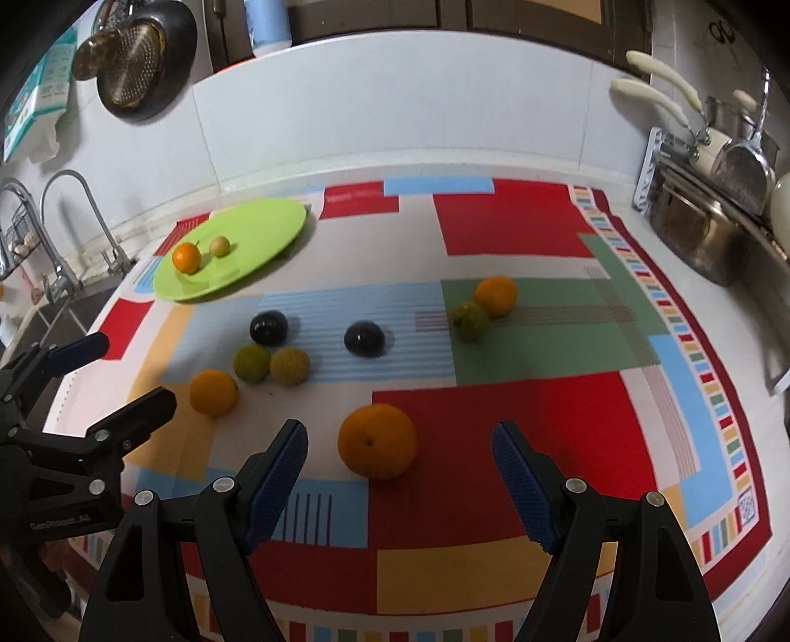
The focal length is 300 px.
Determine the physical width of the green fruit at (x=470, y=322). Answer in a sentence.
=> The green fruit at (x=470, y=322) measures 0.026 m across.
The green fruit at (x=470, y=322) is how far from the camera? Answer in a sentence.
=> The estimated depth of the green fruit at (x=470, y=322) from the camera is 0.202 m.
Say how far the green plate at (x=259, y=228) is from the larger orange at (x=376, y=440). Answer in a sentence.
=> The straight-line distance between the green plate at (x=259, y=228) and the larger orange at (x=376, y=440) is 0.334 m.
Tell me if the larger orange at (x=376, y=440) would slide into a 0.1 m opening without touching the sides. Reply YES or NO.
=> YES
